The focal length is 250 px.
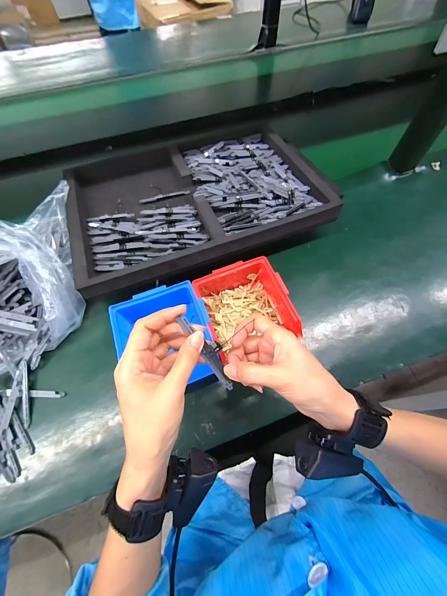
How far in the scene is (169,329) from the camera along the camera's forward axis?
0.244 meters

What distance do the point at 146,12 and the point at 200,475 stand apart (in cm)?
166.1

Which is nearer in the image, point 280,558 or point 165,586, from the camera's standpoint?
point 280,558

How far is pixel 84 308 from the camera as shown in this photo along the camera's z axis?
394 mm

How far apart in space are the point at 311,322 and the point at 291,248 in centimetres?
14.5

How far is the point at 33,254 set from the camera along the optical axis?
0.345 metres

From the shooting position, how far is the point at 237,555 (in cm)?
23.9

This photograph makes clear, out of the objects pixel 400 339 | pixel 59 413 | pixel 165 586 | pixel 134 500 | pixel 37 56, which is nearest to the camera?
pixel 134 500

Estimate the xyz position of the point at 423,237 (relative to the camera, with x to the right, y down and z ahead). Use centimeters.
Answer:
(39.4, -12.0, 49.5)

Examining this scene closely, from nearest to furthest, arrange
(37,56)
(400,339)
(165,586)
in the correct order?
(165,586)
(400,339)
(37,56)

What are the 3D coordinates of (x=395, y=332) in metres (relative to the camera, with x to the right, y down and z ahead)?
(0.277, 0.056, 0.405)

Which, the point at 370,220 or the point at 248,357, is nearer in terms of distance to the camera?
the point at 248,357

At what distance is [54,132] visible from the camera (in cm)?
76.5

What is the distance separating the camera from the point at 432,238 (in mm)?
492

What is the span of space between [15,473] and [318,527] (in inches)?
14.39

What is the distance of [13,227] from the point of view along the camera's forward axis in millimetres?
345

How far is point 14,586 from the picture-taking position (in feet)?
2.591

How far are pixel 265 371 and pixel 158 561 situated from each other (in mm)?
221

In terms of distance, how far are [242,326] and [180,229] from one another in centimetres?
21.4

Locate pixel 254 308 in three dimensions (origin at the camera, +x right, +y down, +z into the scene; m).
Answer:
(0.048, 0.016, 0.380)

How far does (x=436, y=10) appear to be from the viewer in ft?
3.821

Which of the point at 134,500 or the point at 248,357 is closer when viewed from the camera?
the point at 134,500

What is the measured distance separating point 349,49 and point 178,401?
1419 mm
